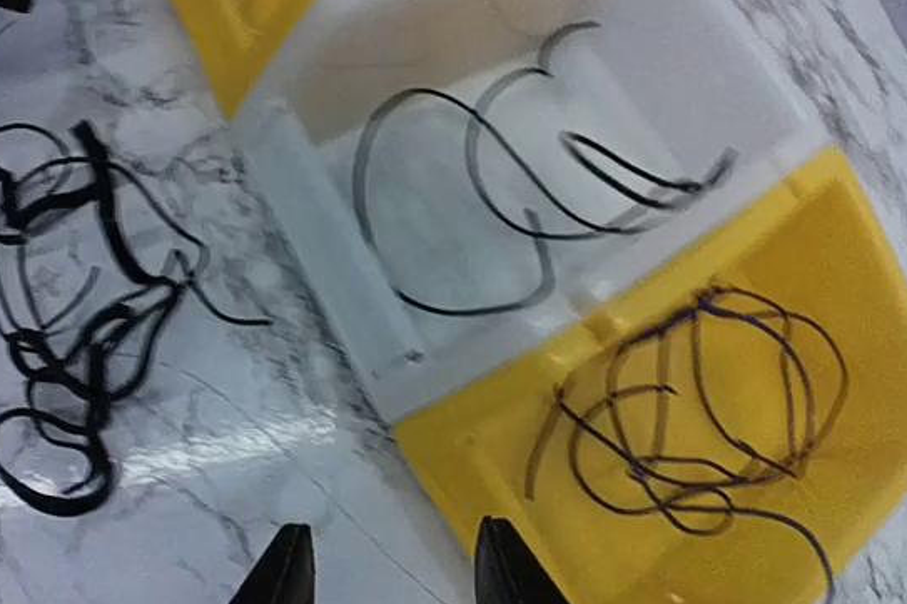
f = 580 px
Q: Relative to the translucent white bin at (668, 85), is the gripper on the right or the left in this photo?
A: left
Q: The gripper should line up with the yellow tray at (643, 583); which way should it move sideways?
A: right
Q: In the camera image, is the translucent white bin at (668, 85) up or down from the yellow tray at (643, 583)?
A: up
